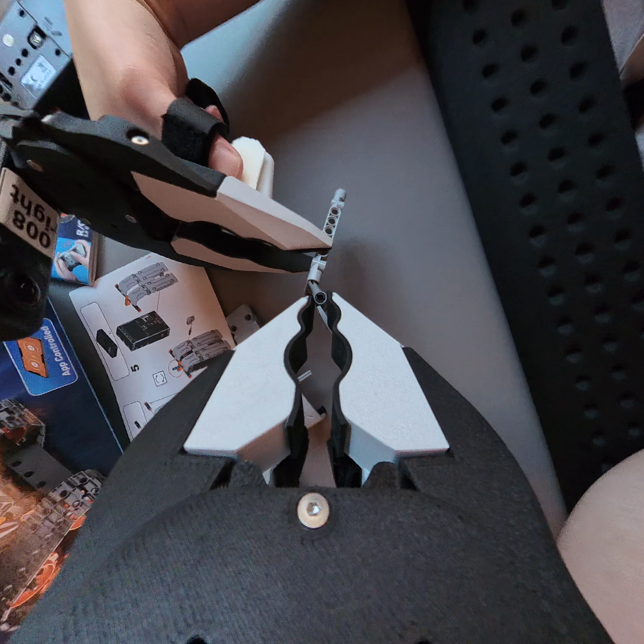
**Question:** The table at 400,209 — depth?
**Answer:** 8.1 inches

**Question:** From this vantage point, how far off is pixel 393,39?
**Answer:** 7.6 inches

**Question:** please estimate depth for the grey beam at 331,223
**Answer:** 6.2 inches

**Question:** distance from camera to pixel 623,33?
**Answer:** 6.6 inches

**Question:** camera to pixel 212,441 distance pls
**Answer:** 2.6 inches

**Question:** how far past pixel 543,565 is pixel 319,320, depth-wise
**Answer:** 7.0 inches

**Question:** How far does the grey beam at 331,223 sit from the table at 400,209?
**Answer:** 3.1 inches

